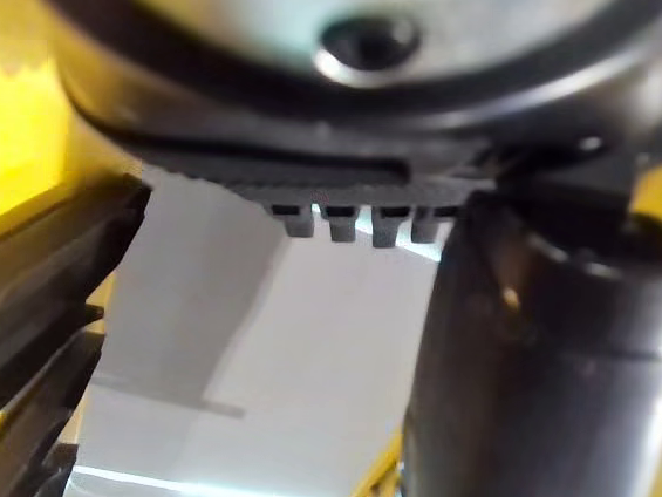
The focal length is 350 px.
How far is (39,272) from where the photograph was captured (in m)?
0.091

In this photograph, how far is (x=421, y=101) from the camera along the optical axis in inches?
2.07

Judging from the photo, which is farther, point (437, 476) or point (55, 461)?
point (55, 461)

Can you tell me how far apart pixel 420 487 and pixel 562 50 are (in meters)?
0.076

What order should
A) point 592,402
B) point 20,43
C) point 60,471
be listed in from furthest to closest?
point 60,471, point 20,43, point 592,402

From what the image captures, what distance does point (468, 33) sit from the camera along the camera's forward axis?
0.048 metres

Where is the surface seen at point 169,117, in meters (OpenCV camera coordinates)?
(-0.025, -0.020, 0.059)

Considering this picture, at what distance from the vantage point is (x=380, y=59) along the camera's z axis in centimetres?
5.2

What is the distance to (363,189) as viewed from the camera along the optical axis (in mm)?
73

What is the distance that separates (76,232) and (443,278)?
9.3cm

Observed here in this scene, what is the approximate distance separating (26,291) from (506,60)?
0.111 meters

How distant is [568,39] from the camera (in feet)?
0.152

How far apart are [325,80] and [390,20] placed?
0.039 ft

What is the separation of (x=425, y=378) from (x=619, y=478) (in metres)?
0.031

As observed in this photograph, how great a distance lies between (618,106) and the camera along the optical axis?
0.049m

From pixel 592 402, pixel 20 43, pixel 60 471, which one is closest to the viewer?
pixel 592 402

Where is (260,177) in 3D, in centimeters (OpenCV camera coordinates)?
(-1.3, -1.3, 7.0)

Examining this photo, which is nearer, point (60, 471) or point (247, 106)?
point (247, 106)

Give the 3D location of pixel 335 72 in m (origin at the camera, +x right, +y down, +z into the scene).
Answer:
(0.001, -0.026, 0.054)

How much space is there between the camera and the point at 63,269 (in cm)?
9.7

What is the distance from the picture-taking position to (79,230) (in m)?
0.099

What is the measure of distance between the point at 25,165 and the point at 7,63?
0.075 ft

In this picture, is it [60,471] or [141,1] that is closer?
[141,1]
